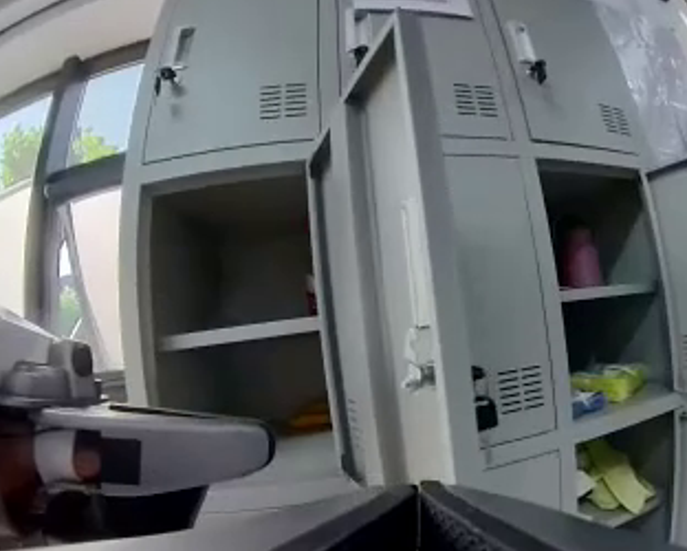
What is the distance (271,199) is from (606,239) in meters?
0.671

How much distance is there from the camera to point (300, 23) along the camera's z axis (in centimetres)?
50.3

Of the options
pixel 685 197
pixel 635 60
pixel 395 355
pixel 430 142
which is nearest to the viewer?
pixel 430 142

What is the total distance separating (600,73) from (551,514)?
76.4 centimetres

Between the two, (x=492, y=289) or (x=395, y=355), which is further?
(x=492, y=289)

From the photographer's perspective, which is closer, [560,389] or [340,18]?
[560,389]

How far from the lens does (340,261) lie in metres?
0.369

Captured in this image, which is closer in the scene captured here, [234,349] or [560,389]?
[560,389]

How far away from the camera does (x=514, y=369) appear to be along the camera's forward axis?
1.303ft

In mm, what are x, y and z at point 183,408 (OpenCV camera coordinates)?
(-256, 198, 490)

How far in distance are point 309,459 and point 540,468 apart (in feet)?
1.147

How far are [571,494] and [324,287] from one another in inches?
18.69

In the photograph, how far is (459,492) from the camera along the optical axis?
0.087m

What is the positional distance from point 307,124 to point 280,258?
387mm

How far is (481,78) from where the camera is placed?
1.566 feet

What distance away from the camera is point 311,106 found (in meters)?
0.472

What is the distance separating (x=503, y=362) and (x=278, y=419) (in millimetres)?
565

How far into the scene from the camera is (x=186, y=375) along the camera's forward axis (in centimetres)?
52.1

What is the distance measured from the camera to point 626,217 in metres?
0.512

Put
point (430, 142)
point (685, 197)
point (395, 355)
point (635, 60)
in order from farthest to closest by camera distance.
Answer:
point (635, 60)
point (685, 197)
point (395, 355)
point (430, 142)

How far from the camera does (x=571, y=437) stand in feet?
1.218

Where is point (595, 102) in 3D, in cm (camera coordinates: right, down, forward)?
(43.9, -33.8, 47.2)

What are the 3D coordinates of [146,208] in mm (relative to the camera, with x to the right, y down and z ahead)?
(-282, -98, 464)
